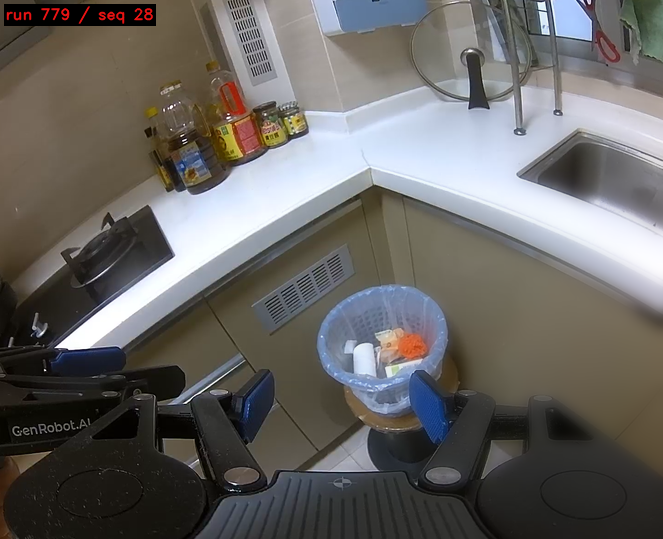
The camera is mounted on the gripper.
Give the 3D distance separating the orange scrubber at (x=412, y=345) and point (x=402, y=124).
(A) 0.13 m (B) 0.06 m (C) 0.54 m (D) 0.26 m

C

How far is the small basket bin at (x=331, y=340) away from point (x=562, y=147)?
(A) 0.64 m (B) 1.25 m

A

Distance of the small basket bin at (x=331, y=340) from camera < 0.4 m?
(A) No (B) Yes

A

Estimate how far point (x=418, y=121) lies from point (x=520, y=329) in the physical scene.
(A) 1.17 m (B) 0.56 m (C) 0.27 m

B

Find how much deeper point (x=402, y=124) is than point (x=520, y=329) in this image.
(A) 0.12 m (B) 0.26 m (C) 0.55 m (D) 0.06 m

B

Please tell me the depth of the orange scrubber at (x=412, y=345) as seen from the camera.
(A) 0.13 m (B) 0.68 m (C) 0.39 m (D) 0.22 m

B

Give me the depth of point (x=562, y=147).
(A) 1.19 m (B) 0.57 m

B

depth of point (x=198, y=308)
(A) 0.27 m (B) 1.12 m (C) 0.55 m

C

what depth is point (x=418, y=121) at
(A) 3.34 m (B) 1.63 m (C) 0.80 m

C

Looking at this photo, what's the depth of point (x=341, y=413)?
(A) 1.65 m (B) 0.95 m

B

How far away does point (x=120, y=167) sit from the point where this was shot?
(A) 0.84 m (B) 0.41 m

A

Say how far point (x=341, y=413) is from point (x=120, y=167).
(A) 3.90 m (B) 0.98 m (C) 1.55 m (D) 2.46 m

B

